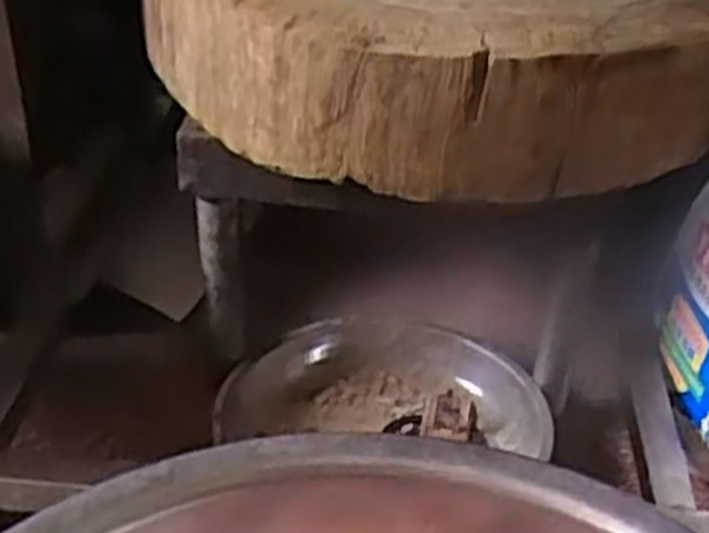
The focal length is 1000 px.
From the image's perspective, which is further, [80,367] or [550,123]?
[80,367]

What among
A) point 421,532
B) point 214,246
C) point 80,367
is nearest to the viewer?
point 421,532

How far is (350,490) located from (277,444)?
0.04 m

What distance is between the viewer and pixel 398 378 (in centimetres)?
72.8

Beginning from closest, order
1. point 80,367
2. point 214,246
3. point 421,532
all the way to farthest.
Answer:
1. point 421,532
2. point 214,246
3. point 80,367

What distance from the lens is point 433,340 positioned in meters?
0.74

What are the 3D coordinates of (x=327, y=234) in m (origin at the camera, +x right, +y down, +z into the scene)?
(-0.019, -0.023, 0.765)

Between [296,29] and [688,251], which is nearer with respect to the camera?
[296,29]

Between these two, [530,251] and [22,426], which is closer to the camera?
[22,426]

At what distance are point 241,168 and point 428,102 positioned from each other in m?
0.13

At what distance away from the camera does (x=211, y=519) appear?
48.4cm

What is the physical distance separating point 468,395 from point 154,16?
1.062ft

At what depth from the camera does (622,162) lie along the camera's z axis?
56.7cm

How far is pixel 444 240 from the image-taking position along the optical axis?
77.4cm

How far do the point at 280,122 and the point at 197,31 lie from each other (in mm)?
79

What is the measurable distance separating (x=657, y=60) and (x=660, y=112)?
34 millimetres

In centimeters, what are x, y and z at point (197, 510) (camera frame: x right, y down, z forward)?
(-7.6, 11.8, 48.2)

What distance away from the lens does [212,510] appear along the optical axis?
1.586ft

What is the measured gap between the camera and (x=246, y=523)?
1.600 ft

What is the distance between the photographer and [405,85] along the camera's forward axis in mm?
502

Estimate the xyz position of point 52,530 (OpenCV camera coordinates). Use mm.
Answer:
(-133, 117, 446)

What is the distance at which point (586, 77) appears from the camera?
0.51 metres

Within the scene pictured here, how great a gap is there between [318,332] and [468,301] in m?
0.17
